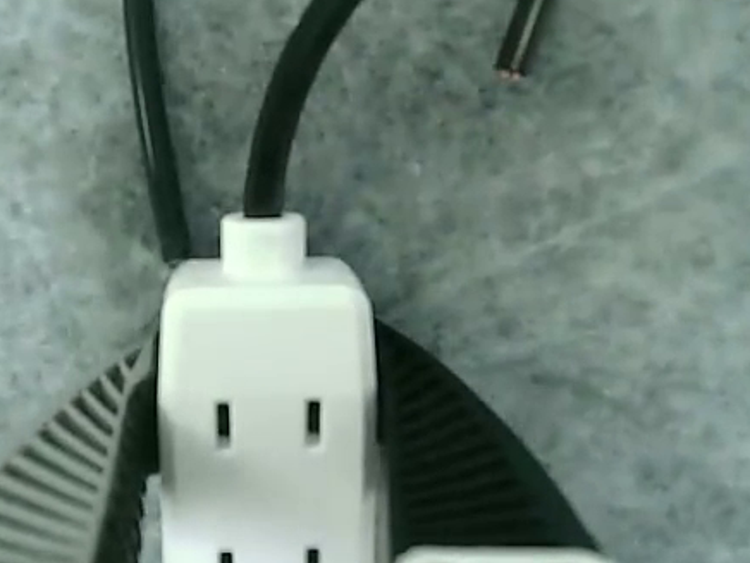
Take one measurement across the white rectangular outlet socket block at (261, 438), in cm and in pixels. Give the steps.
Real size ≈ 2.7 cm
Edges: (161, 441), (374, 435)
Apparent size = sqrt((374 - 161)^2 + (441 - 435)^2) = 213 px
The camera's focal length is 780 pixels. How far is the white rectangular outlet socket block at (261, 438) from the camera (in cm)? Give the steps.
Distance from the camera = focal length * real size / apparent size = 780 * 2.7 / 213 = 9.9 cm
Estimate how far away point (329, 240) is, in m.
0.117
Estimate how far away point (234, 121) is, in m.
0.111
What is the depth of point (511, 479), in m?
0.088
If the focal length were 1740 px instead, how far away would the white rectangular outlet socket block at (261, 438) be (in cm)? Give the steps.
Distance from the camera = focal length * real size / apparent size = 1740 * 2.7 / 213 = 22.1 cm
